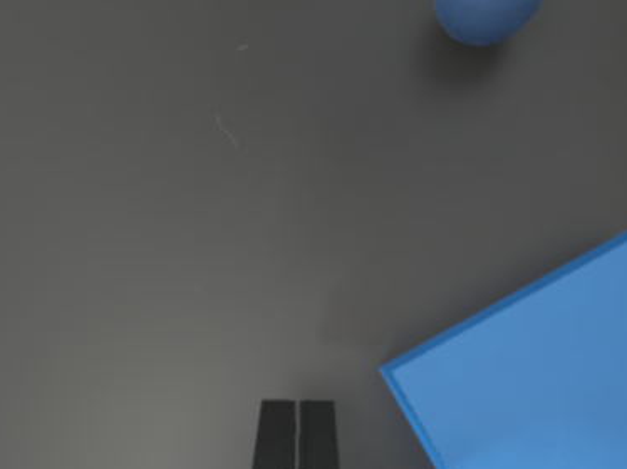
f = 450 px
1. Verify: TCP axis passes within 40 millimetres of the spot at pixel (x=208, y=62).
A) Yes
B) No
B
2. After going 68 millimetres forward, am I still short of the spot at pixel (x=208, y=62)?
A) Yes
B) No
A
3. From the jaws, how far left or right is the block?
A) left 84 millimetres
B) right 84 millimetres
B
